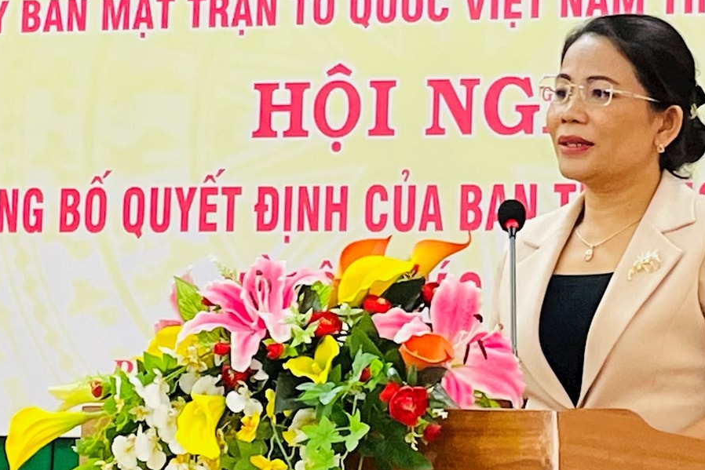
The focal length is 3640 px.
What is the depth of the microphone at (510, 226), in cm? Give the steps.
Edges: (512, 199), (512, 351)
True size parallel to the image plane ≈ 24.9 cm
Size in pixels = 351 − 199 = 152 px
Depth = focal length × true size ÷ size in pixels = 3640 × 24.9 ÷ 152 = 596.3 cm
